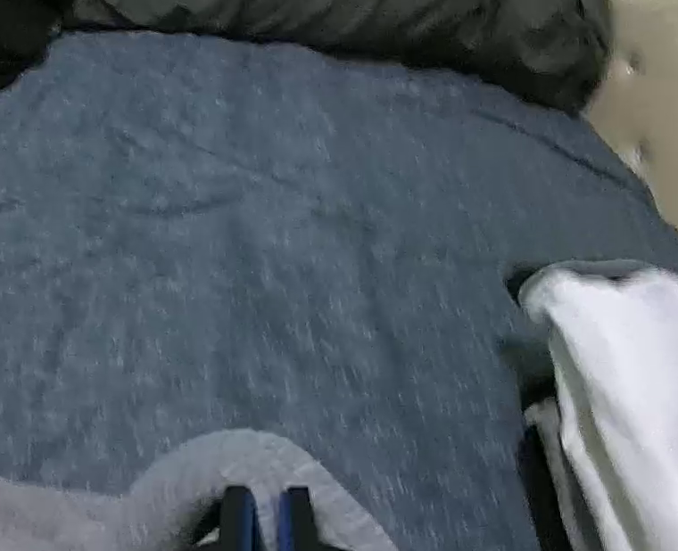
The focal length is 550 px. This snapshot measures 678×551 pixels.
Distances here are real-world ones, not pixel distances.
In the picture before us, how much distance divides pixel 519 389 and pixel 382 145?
307 millimetres

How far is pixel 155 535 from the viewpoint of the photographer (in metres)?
0.112

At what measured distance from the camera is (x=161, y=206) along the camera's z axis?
421 mm

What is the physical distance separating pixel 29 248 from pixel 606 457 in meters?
0.385

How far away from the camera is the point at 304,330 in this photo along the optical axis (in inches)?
14.22

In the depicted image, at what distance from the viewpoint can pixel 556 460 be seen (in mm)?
265

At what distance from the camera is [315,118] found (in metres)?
0.587

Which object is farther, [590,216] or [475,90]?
[475,90]

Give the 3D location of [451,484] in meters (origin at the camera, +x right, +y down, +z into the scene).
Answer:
(0.069, 0.119, 0.297)

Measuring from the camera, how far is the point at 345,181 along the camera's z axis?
0.507 m

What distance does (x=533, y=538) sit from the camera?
0.910 ft

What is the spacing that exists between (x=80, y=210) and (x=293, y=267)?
17.5 cm

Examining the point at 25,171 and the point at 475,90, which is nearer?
the point at 25,171

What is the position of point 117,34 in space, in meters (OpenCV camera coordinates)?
(-0.287, -0.344, 0.654)

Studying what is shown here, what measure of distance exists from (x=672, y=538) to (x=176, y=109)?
1.824 feet

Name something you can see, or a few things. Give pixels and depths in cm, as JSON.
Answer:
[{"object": "blue-sheeted bed", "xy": [220, 251], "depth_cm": 39.7}]

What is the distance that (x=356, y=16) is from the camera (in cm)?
69.8
